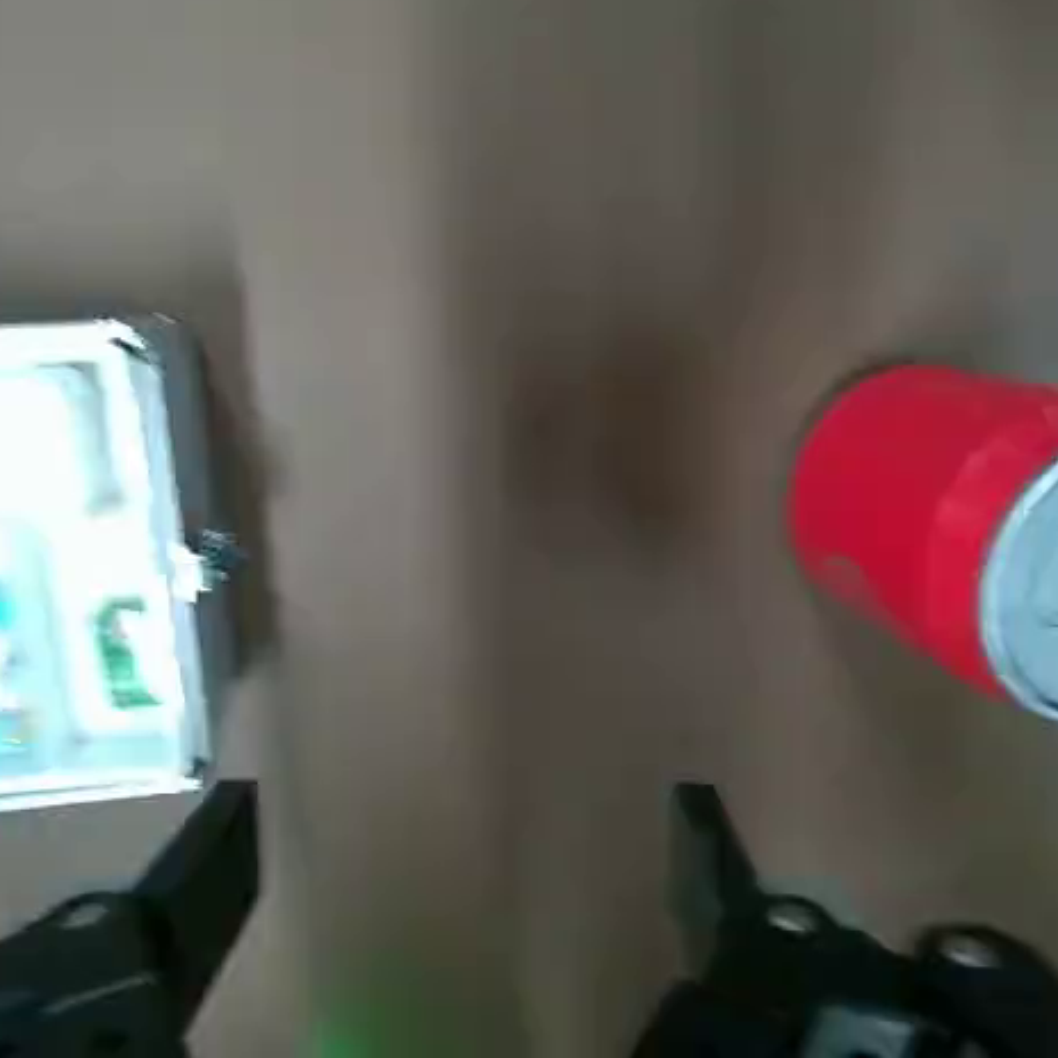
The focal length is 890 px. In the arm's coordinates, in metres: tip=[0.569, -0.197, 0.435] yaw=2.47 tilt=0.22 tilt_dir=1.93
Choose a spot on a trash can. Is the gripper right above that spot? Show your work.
Trash can: at (993, 562)
Where the gripper would land: (387, 443)
Error right in the image ≈ 0.298 m
Error up in the image ≈ -0.040 m
Image right, in the arm's axes = (cos(yaw), sin(yaw)) = (cos(2.47), sin(2.47)) = (-0.783, 0.622)
Image up, in the arm's axes = (-sin(yaw), cos(yaw)) = (-0.622, -0.783)
Move = error right · image right + error up · image up = 0.298 · (-0.783, 0.622) + (-0.040) · (-0.622, -0.783) = (-0.208, 0.217) m
Goal = tip + move = (0.569, -0.197) + (-0.208, 0.217) = (0.361, 0.020) m
Length of the move = √((-0.208)² + 0.217²) = 0.301 m
Lined up (within 0.02 m)? 0.301 ≥ 0.02, so no
